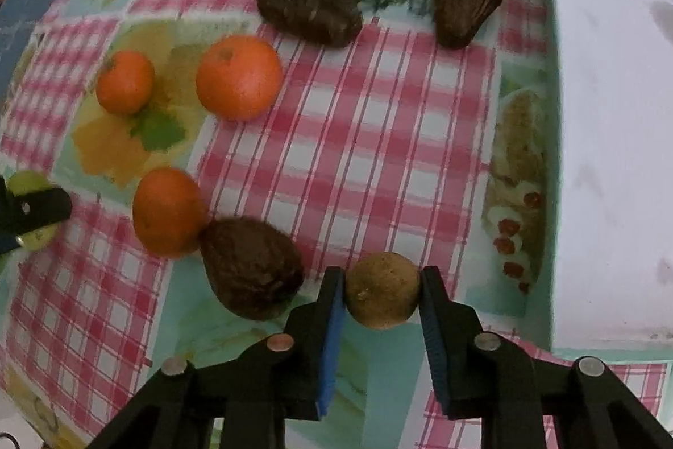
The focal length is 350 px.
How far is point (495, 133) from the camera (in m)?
0.14
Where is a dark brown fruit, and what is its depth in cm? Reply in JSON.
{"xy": [254, 267], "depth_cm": 10.7}
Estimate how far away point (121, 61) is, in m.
0.13
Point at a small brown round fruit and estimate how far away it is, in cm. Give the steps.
Pixel: (384, 283)
Opposite edges: (382, 252), (382, 329)
Apparent size = 329 - 252 = 77 px
Actual size ≈ 2.5 cm
Depth = focal length * actual size / apparent size = 350 * 2.5 / 77 = 11.4 cm
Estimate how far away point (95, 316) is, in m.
0.12
